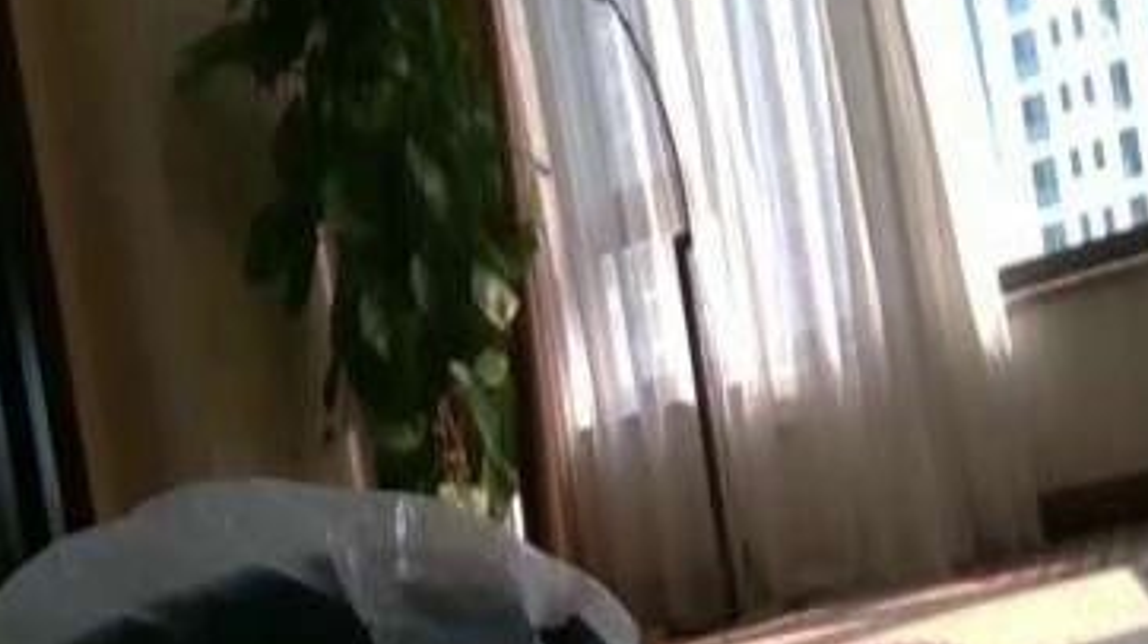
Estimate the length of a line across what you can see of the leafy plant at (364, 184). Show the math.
Real size ≈ 59.8 cm
Endpoints: (255, 224), (500, 136)
Size in pixels = √((500 − 255)² + (224 − 136)²) = 260 px
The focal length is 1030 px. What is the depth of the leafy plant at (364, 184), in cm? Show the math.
Depth = focal length × real size / size in pixels = 1030 × 59.8 / 260 = 236.9 cm
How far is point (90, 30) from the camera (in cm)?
248.9
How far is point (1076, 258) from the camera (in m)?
2.489
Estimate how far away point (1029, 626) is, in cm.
186.8
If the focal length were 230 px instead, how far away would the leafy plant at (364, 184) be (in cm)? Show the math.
Depth = focal length × real size / size in pixels = 230 × 59.8 / 260 = 52.9 cm
